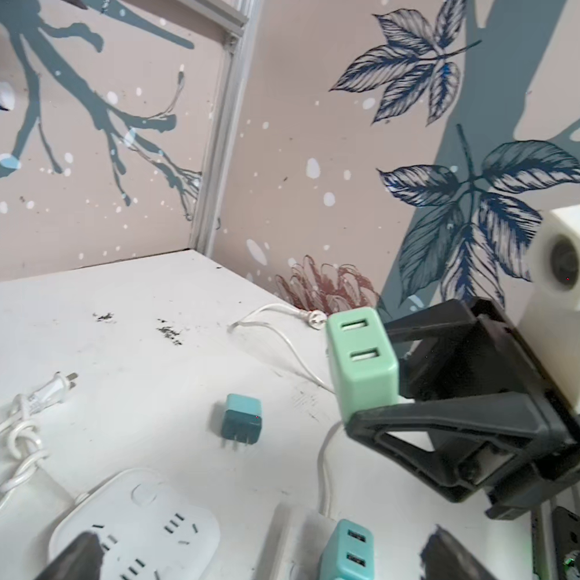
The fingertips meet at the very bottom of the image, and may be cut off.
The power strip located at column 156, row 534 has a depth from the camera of 0.278 m.
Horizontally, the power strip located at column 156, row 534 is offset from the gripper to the left.
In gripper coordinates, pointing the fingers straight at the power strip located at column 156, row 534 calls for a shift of 0.072 m left and 0.162 m down.
